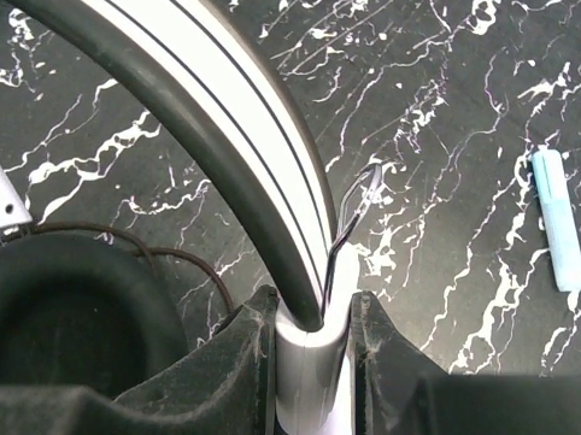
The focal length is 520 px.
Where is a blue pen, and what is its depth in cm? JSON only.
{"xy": [547, 164], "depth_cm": 42.8}
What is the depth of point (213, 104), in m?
0.089
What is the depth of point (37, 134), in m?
0.403
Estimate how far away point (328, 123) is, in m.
0.432
